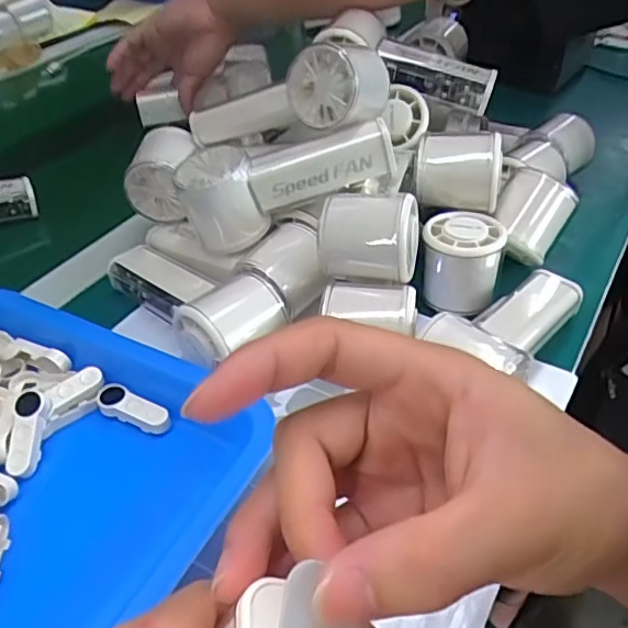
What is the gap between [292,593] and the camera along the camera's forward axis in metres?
0.15

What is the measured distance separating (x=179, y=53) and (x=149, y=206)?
23.0 cm

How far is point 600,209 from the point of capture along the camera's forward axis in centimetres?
57.1

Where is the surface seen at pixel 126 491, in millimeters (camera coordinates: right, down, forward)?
(-106, 100, 350)

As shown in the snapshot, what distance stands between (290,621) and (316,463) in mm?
42

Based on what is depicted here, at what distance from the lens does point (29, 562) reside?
0.32m

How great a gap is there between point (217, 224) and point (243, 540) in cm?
30.6

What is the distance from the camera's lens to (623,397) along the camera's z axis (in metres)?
0.63

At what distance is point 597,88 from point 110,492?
692 millimetres

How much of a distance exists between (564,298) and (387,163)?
15.7 centimetres

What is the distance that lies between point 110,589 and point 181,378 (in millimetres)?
120

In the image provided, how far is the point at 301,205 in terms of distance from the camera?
0.45 metres

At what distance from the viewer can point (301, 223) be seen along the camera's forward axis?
0.45 meters

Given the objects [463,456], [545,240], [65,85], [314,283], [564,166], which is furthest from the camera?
[65,85]

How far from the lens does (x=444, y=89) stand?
0.52 meters

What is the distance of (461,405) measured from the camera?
0.568ft

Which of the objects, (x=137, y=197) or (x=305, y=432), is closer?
(x=305, y=432)

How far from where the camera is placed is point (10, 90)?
0.88 m

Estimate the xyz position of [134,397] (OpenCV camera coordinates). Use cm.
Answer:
(-11.1, 5.2, 38.2)

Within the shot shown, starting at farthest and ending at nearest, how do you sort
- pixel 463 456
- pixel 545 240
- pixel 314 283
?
pixel 545 240, pixel 314 283, pixel 463 456

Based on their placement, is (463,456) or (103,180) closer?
(463,456)

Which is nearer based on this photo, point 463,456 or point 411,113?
point 463,456

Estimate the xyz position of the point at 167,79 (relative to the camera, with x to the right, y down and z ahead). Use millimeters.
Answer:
(-173, -276, 728)
